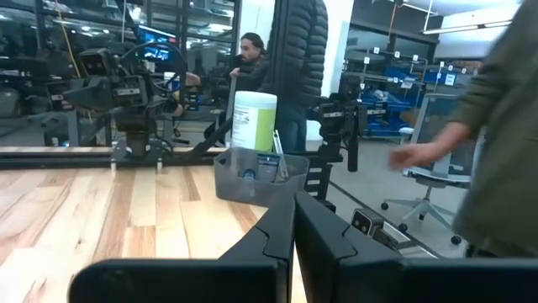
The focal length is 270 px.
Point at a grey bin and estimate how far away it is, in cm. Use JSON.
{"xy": [253, 192], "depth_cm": 56.2}
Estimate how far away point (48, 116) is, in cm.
414.0
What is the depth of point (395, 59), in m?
4.931
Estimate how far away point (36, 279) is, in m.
0.323
